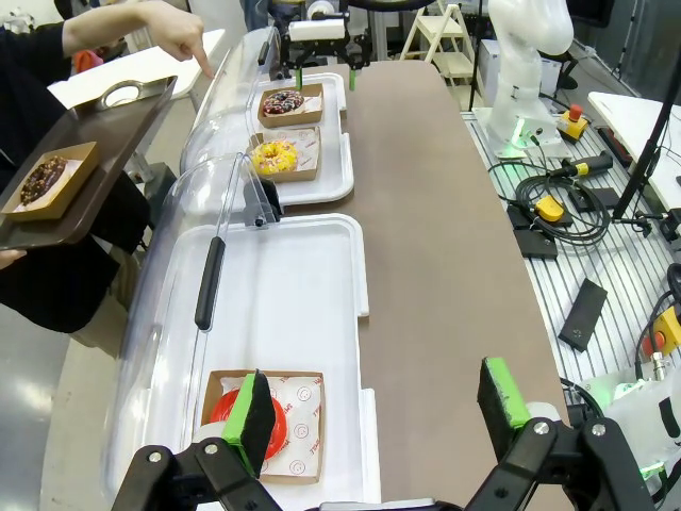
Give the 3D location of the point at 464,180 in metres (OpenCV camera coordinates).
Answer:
(0.223, -0.142, 0.657)

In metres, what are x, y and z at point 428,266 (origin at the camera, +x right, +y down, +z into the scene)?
(0.130, 0.009, 0.554)

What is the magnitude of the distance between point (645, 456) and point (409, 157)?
0.660 metres

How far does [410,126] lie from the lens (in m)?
0.765

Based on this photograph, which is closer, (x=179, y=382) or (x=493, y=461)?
(x=179, y=382)

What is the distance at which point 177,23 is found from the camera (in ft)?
1.546

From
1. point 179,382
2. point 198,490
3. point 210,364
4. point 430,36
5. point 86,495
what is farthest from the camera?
point 430,36

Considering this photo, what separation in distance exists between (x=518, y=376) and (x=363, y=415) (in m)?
0.206

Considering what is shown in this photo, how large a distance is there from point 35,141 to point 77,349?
4.796ft

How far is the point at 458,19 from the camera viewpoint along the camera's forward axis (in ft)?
5.672

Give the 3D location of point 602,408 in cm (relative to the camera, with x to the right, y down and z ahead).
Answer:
(43.8, 24.6, 50.3)

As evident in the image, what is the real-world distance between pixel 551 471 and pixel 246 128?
54.0 centimetres

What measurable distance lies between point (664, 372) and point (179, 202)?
2.602ft

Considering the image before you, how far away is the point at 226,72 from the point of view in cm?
62.5

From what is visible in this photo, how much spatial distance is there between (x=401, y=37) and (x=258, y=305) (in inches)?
117.56

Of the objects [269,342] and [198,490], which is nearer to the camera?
[198,490]

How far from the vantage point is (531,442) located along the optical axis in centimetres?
8.1

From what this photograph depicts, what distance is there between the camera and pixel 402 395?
44.6 cm

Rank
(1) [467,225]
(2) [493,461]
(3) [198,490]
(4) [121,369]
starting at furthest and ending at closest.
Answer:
1. (1) [467,225]
2. (2) [493,461]
3. (4) [121,369]
4. (3) [198,490]

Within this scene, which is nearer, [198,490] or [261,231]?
[198,490]

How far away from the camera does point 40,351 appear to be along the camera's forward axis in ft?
5.017

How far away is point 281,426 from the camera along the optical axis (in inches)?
16.07

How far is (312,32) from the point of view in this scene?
0.456m
